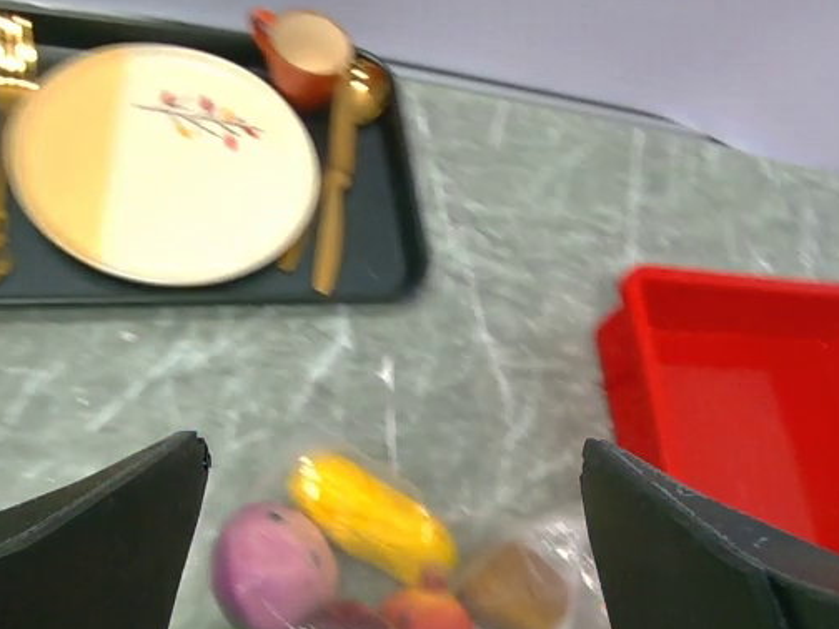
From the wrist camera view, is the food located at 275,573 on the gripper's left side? Yes.
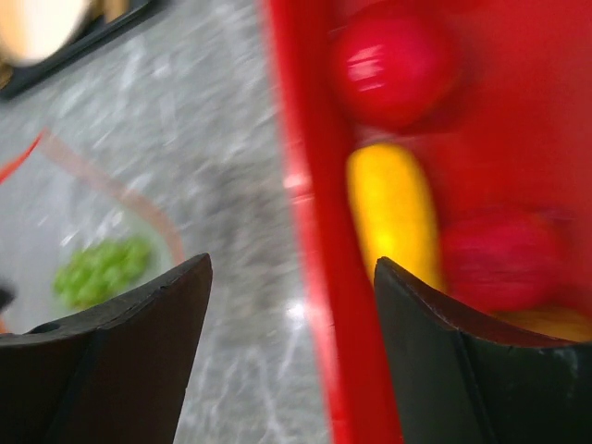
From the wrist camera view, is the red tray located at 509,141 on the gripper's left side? No.
